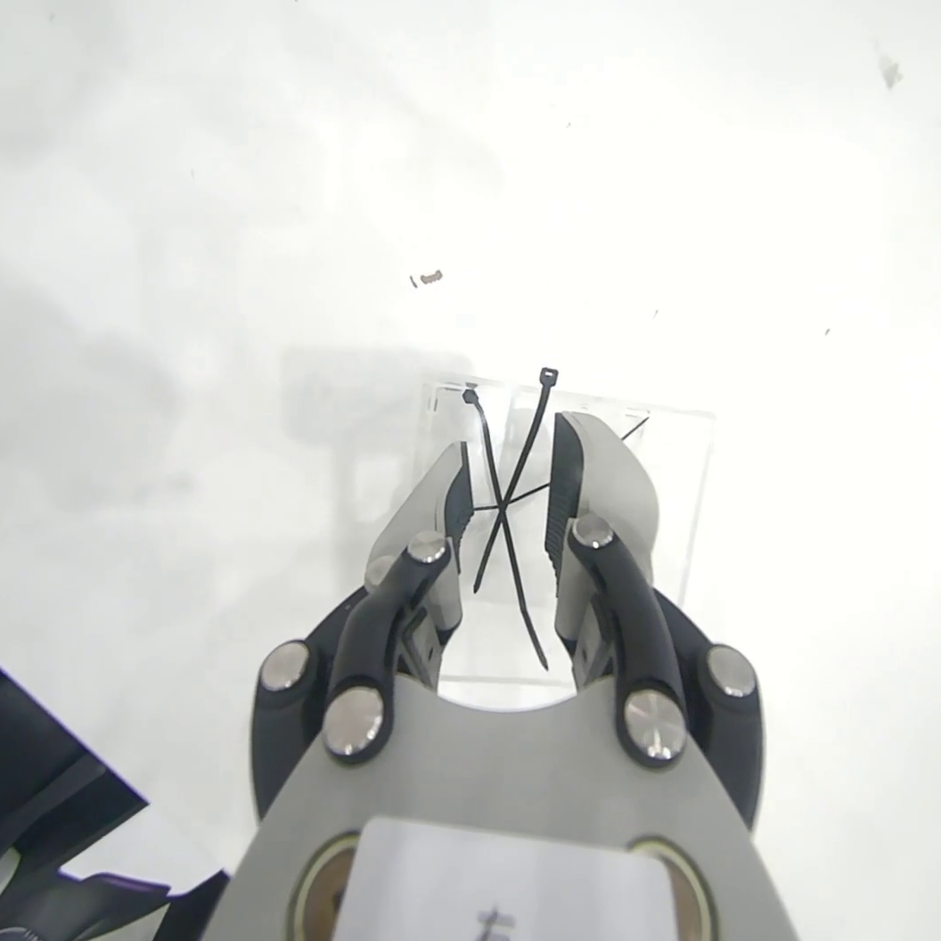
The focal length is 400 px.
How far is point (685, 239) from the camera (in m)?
0.16
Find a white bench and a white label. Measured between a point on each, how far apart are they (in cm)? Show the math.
White bench: at (173, 222), depth ≈ 13.8 cm
White label: at (520, 883), depth ≈ 4.3 cm
Difference across the image ≈ 17.1 cm
Depth difference = 13.8 − 4.3 = 9.5 cm
Distance = √(difference across the image² + depth difference²) = √(17.1² + 9.5²) = 19.6 cm
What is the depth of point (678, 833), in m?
0.05
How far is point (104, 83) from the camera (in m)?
0.13
